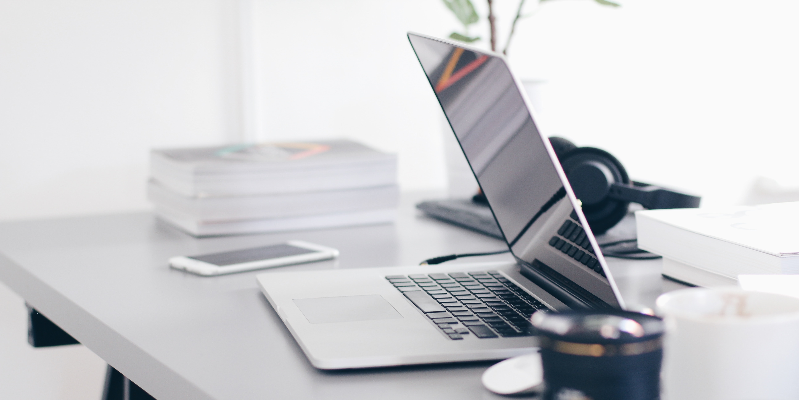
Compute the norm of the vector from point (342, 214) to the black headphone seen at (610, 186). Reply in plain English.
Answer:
Roughly 292 millimeters in a straight line.
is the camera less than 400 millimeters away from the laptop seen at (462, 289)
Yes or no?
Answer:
No
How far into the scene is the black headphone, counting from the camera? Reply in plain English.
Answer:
The camera is 975 millimeters from the black headphone.
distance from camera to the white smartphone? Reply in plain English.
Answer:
It's roughly 945 millimeters from the lens.
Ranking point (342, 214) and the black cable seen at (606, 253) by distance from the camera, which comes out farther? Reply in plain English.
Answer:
Point (342, 214).
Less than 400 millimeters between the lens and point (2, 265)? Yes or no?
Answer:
No
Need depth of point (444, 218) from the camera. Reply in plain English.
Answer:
Somewhere near 1155 millimeters.
